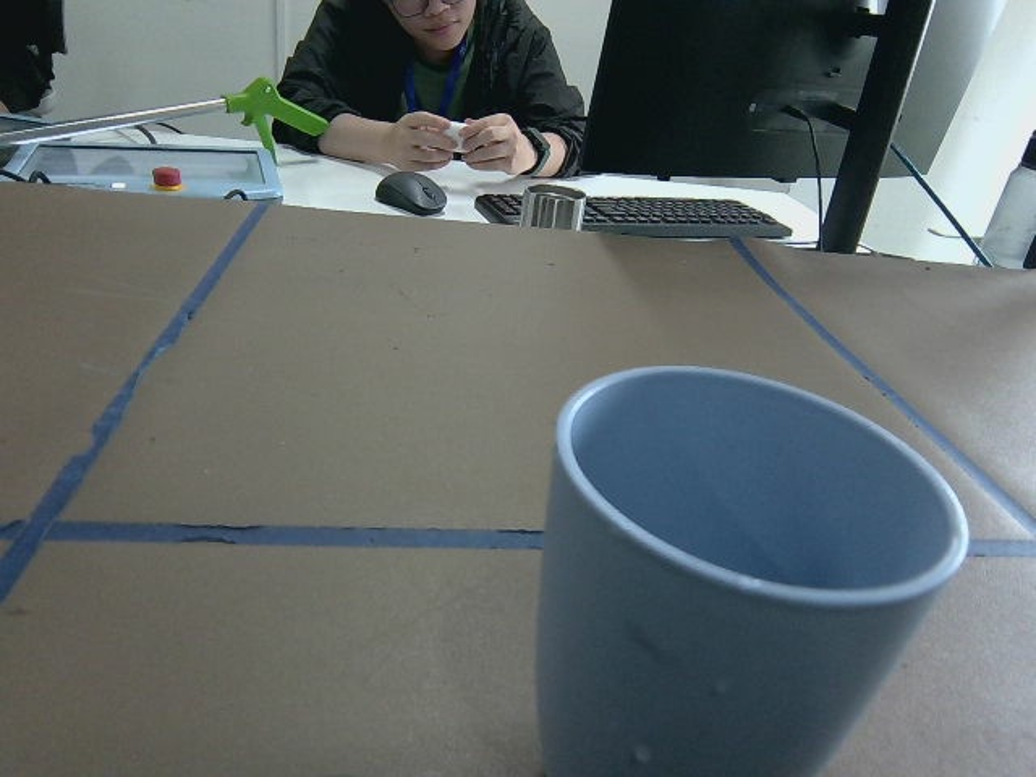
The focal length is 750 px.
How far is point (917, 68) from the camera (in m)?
0.81
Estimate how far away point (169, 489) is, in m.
0.28
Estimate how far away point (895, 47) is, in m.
0.69
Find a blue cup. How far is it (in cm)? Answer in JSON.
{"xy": [750, 546], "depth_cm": 19.1}
